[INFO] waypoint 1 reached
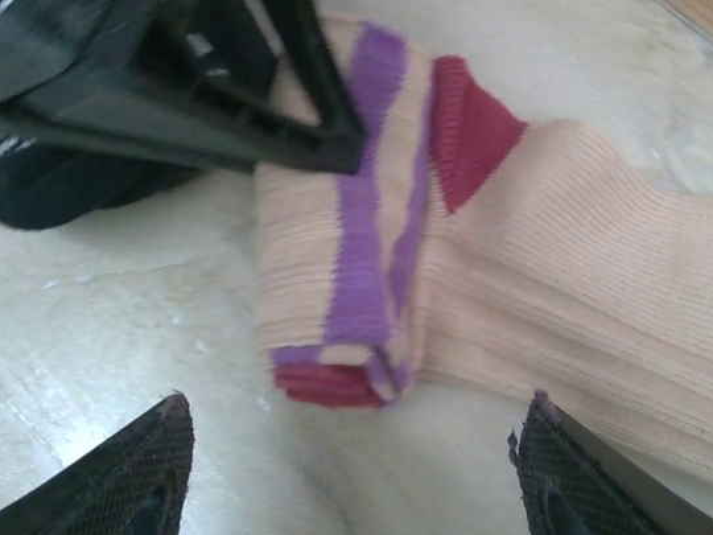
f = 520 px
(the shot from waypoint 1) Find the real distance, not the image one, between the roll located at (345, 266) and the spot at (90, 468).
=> 6.2 cm
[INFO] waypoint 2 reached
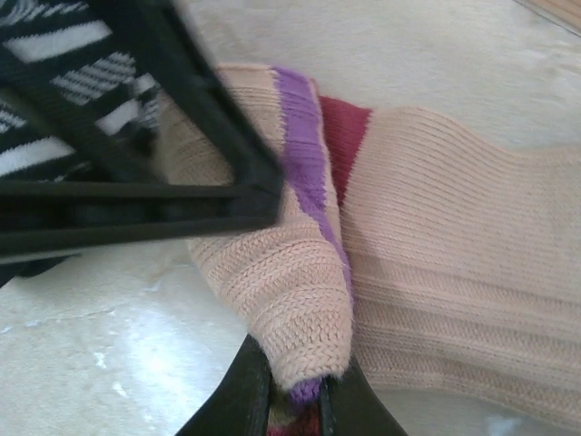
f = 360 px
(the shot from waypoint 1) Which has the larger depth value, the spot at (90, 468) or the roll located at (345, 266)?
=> The roll located at (345, 266)
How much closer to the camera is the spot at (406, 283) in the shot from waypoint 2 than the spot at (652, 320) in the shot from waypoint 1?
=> 4.0 cm
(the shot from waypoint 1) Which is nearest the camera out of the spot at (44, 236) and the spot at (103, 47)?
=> The spot at (103, 47)
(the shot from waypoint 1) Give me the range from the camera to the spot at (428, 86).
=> 14.2 cm
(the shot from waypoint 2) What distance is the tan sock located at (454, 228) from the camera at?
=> 11.0 cm
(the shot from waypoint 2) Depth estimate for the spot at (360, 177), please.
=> 11.4 cm
